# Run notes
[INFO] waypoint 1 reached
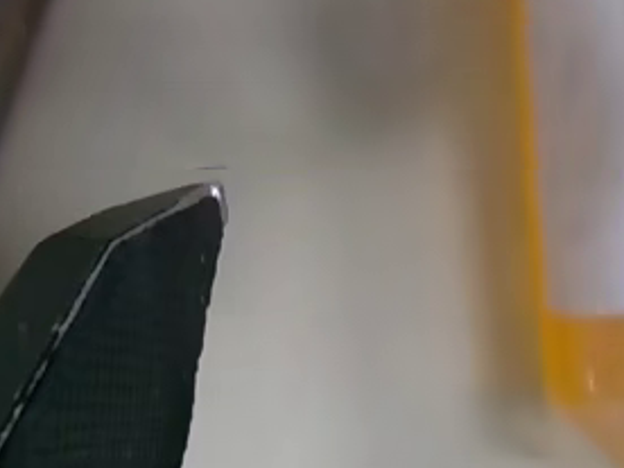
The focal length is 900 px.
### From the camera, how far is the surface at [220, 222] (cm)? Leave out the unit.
10.3

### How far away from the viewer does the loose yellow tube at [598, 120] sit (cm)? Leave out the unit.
13.3

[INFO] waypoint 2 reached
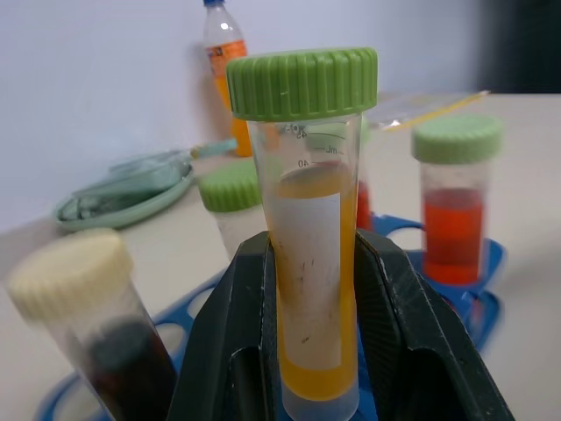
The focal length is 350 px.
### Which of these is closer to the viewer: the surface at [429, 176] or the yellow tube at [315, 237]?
yellow tube at [315, 237]

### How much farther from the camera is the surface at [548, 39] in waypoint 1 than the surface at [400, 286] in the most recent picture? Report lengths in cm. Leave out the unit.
6.6

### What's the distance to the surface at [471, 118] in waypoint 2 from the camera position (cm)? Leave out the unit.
15.3

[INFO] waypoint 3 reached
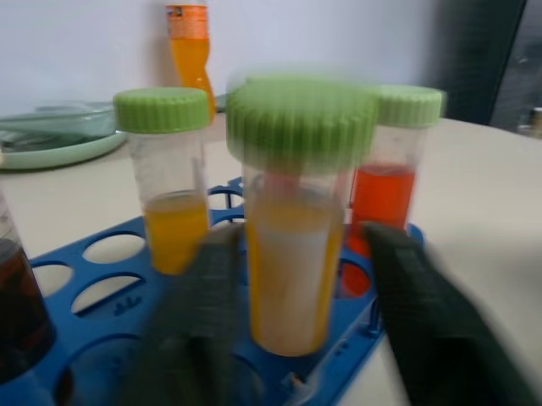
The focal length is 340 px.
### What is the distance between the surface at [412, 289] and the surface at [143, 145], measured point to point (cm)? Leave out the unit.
10.1

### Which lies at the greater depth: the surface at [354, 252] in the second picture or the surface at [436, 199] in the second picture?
surface at [436, 199] in the second picture

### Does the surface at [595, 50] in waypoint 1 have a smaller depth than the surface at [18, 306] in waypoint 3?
No

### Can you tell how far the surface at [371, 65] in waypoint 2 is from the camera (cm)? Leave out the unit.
7.2

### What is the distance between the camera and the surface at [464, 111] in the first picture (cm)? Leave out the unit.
15.7

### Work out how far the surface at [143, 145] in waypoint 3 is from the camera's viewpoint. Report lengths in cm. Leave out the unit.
12.3

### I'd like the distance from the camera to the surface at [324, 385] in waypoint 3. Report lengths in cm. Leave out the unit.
14.0

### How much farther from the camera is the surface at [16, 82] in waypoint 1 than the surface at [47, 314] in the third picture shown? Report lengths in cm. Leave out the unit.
2.9

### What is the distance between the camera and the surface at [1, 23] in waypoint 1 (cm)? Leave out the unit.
13.5

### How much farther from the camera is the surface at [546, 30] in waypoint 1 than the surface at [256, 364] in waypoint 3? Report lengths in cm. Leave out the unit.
3.1

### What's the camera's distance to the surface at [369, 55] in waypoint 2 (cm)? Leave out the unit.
7.0

